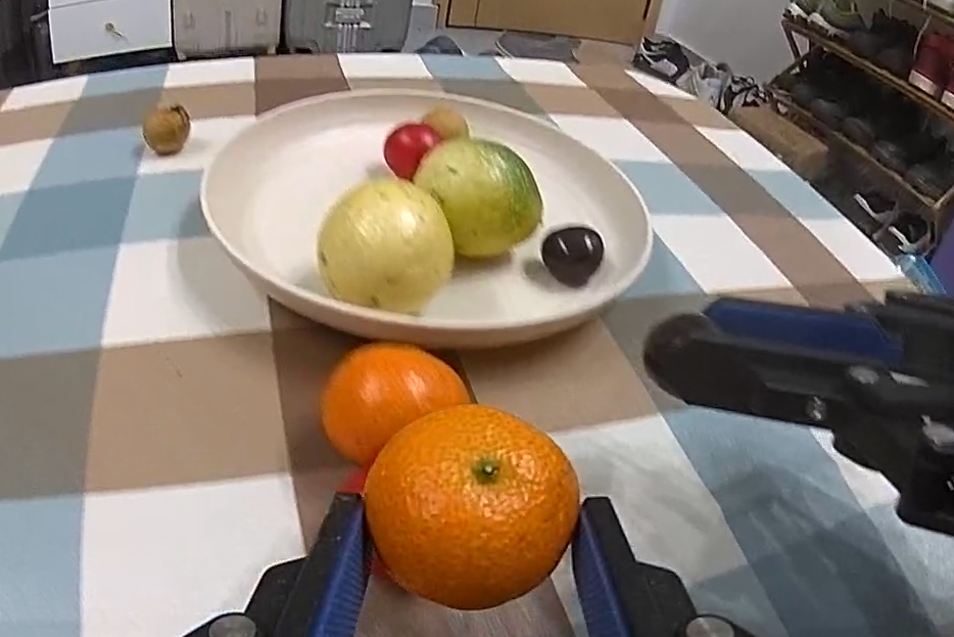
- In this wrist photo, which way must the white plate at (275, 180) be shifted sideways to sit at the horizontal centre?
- Right
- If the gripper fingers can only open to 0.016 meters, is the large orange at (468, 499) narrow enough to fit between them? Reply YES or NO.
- NO
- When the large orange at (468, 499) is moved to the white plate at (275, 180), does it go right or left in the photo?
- Left
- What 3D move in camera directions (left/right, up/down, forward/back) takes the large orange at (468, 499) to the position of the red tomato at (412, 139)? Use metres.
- Left by 0.028 meters, up by 0.126 meters, forward by 0.185 meters
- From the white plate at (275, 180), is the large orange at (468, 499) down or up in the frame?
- Down
